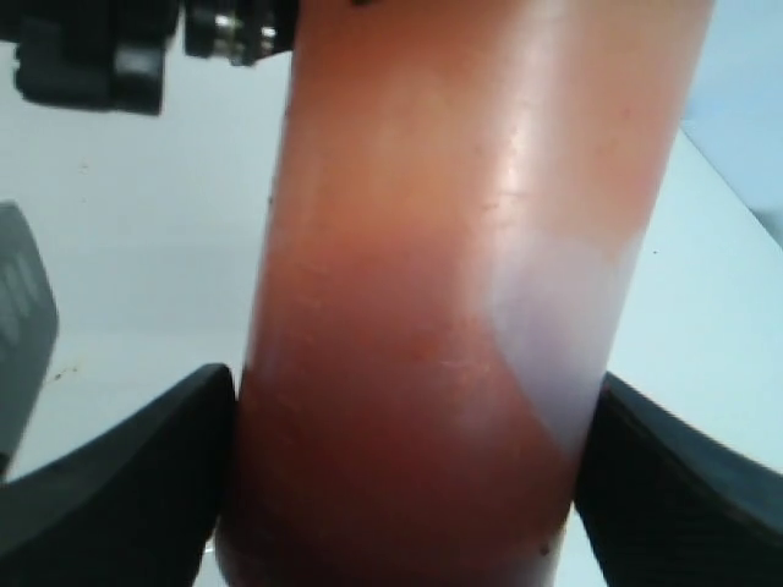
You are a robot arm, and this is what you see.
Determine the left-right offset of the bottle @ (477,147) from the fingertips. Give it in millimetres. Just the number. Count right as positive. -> 10
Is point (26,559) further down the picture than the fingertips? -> yes
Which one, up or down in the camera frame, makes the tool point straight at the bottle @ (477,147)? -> up
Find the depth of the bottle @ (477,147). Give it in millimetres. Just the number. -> 81
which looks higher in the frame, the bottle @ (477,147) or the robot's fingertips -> the bottle @ (477,147)
